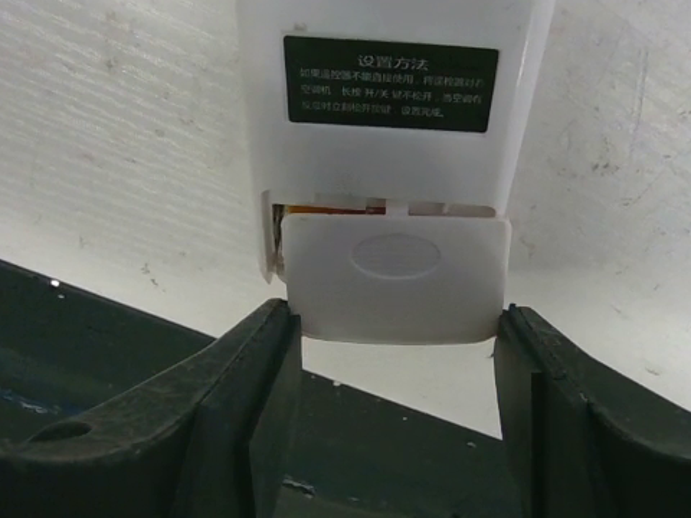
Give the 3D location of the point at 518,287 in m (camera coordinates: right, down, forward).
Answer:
(0.047, 0.008, 0.167)

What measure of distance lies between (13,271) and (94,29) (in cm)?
8.2

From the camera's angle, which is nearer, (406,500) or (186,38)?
(186,38)

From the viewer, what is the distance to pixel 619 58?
0.393 feet

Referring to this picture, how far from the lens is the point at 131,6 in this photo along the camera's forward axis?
0.124m

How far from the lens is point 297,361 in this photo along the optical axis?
0.506 ft

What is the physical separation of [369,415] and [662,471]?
162mm

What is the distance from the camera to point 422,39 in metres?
0.102

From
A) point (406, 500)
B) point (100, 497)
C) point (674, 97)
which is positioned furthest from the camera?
point (406, 500)

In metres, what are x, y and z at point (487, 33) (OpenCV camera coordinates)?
(0.024, -0.037, 0.100)

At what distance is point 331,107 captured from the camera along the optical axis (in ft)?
0.372

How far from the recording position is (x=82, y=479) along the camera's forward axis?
0.055m

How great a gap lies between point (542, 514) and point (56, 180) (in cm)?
13.0

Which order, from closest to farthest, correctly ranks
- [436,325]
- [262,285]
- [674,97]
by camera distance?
[674,97], [436,325], [262,285]

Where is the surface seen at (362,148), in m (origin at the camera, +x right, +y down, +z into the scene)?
(0.003, -0.021, 0.120)

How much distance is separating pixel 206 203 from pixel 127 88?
0.107 ft

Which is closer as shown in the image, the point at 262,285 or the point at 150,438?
the point at 150,438

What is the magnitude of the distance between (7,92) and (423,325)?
0.105 meters

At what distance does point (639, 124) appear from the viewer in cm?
12.9

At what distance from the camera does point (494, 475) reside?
0.772 ft

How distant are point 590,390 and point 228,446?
54 millimetres

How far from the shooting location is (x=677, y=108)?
126 mm

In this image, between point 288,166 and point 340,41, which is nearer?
point 340,41
